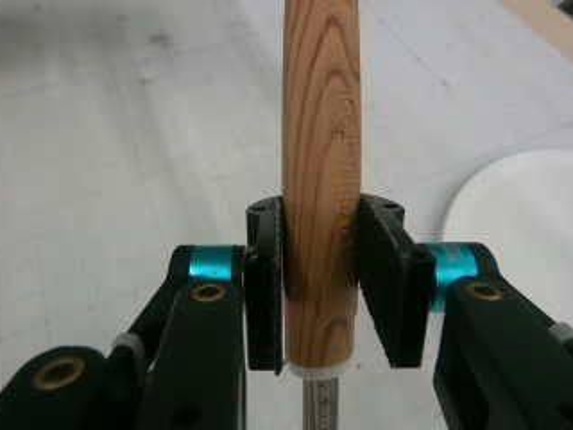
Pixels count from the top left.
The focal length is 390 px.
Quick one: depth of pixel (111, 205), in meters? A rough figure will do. 0.25 meters
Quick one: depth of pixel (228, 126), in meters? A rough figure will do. 0.29 meters
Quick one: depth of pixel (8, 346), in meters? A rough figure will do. 0.20 meters
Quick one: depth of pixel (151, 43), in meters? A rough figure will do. 0.34 meters
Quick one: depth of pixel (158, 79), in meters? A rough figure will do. 0.32 meters
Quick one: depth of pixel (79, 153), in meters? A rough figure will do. 0.27 meters
